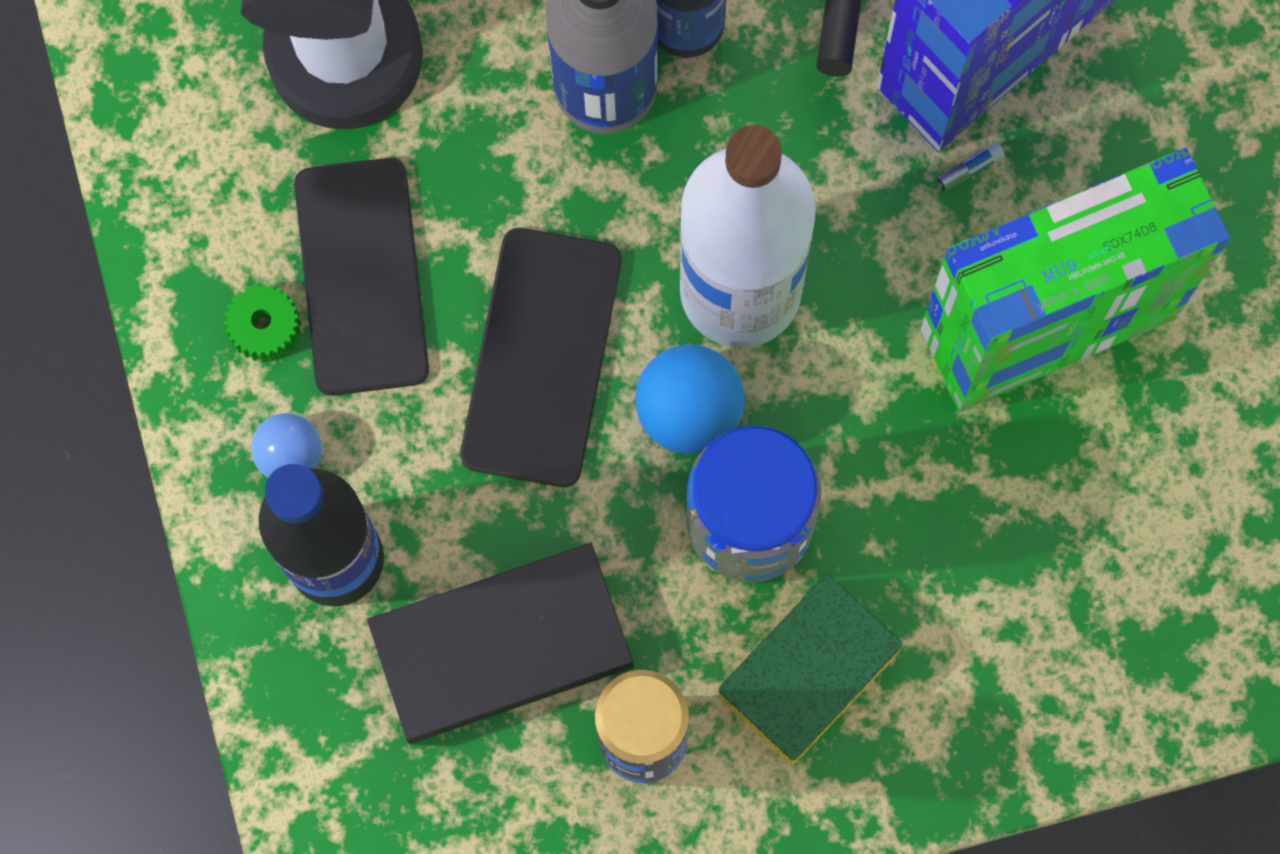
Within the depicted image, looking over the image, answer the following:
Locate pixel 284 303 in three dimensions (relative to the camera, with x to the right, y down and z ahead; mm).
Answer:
(-219, -76, 1984)

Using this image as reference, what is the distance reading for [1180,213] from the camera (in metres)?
1.80

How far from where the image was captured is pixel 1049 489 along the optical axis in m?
1.98

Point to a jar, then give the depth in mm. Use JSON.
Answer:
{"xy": [752, 503], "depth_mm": 1857}

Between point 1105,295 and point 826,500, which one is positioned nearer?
point 1105,295

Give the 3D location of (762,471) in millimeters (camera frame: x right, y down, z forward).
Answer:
(71, 26, 1861)

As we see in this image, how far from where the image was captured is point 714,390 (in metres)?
1.93

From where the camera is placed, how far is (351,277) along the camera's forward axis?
2.00 meters

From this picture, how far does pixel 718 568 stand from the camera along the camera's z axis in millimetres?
1943

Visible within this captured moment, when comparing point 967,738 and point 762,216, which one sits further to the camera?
point 967,738

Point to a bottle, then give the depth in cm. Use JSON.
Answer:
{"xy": [745, 240], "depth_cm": 178.8}

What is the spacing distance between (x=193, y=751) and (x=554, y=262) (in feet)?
3.23

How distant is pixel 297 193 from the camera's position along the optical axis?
2009 mm

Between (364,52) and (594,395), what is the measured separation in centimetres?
25.2

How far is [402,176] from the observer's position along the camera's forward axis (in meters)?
2.01

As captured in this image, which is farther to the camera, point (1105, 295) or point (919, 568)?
point (919, 568)

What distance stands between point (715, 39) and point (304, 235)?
28.6 centimetres

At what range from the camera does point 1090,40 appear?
2.03m

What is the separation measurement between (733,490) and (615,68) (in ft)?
0.85
